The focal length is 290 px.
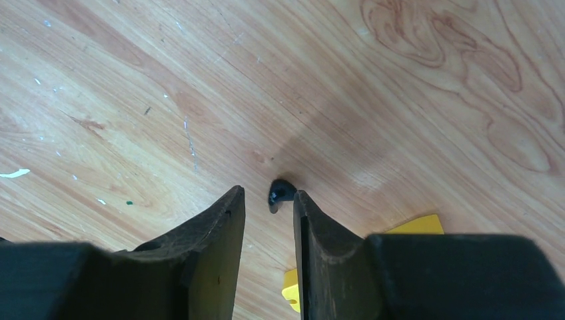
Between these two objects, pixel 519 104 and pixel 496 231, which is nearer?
pixel 519 104

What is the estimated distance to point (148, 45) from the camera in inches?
5.81

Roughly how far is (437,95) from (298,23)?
0.075 meters

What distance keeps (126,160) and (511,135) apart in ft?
0.748

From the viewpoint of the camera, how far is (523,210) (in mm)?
164

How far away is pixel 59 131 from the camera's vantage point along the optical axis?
0.191m

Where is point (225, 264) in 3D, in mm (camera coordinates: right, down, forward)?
(-19, 38, 102)

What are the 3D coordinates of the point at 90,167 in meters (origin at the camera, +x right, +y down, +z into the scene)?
(-0.137, 0.007, 0.206)

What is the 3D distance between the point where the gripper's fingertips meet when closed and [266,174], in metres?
0.033

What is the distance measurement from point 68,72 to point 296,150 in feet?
0.460

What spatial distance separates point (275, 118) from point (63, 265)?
133 millimetres

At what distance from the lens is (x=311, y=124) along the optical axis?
0.157 meters

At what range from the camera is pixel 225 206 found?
0.114 m

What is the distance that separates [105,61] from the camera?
15.7cm

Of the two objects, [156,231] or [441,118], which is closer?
[441,118]

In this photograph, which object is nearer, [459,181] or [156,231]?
[459,181]

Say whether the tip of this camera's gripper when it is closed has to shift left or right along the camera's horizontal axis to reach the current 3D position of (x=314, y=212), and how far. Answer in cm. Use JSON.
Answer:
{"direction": "right", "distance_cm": 1.9}

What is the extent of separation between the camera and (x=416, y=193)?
0.170 meters

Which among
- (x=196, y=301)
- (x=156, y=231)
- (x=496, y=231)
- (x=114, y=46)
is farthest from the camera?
(x=156, y=231)

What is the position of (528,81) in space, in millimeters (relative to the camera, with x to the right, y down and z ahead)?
(111, -34, 127)

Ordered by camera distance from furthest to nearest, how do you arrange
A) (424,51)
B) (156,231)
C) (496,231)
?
(156,231), (496,231), (424,51)

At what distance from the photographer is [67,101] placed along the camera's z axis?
177 millimetres

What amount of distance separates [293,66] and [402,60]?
0.051 metres

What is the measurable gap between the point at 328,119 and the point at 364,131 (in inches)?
0.81

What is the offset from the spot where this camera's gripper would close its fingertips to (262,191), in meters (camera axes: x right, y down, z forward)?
(-0.005, 0.004, 0.040)

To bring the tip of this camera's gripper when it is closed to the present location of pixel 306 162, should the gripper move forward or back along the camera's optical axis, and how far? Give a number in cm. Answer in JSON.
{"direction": "forward", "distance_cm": 2.2}

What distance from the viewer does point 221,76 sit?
0.493 ft
